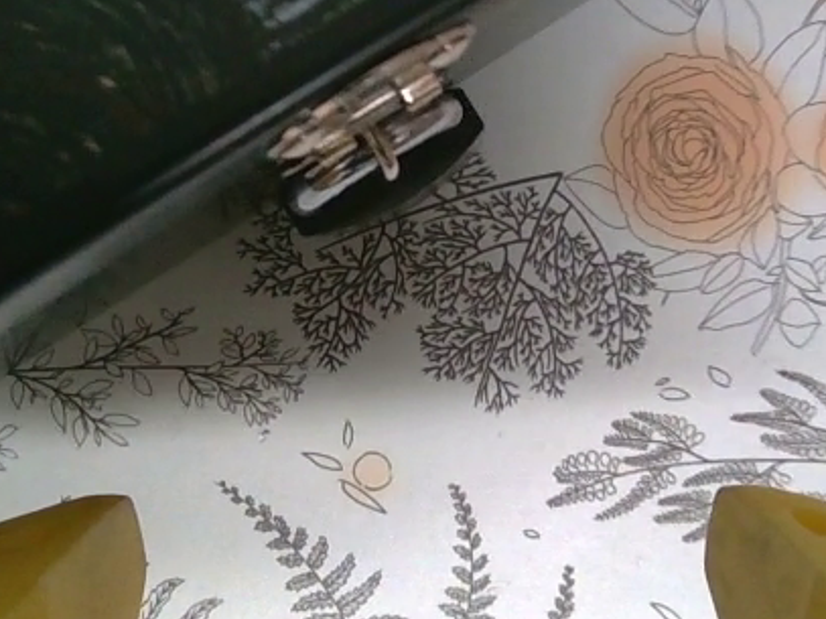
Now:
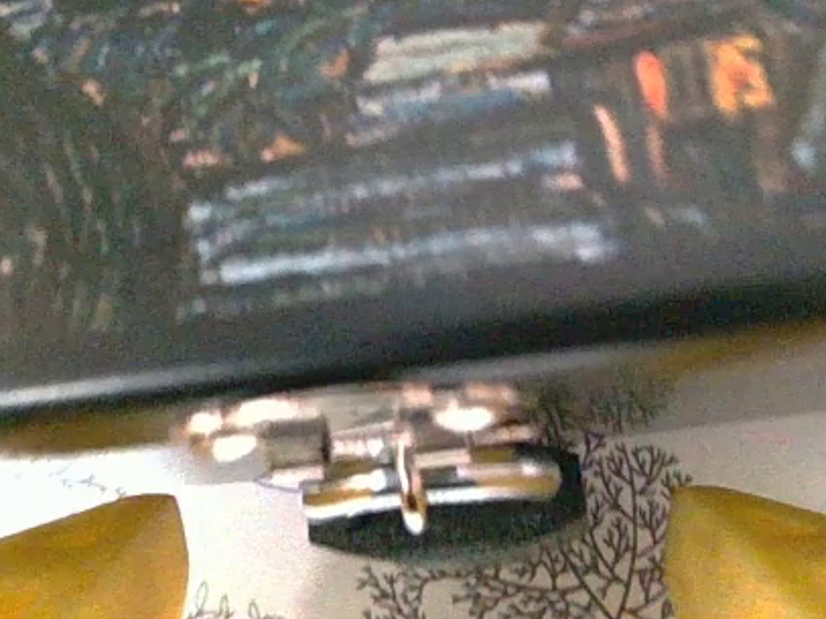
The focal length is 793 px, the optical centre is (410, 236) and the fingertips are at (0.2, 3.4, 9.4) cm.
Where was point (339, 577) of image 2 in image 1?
[223, 256]
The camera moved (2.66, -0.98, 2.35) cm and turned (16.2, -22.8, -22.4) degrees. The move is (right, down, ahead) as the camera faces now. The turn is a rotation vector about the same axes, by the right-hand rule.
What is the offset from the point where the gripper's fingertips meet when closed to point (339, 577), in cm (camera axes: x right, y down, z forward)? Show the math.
Same point in image 1: (223, 256)
Lens distortion: small
Corrected for the turn = (223, 256) rotated by (-16.2, 22.8, 22.4) degrees = (497, 470)
Shift in x = 497 - 339 = 158 px
Pixels from centre = 497 - 410 = 87 px
Depth = (focal length × move right - pixels from centre × move ahead) / shift = (793 × 2.66 - 87 × 2.35) / 158 = (2109.38 - 204.45) / 158 = 1904.93 / 158 = 12.1 cm
Right of the camera = (x - centre x) × depth / focal length = (339 - 410) × 12.1 / 793 = -1.1 cm
Down from the camera = (y - centre y) × depth / focal length = (577 - 236) × 12.1 / 793 = 5.2 cm
Offset = (right, down, depth) - fingertips = (-1.1, 5.2, 12.1) - (0.2, 3.4, 9.4) = (-1.3, 1.8, 2.7) cm
Would the fingertips close on that exact spot? no
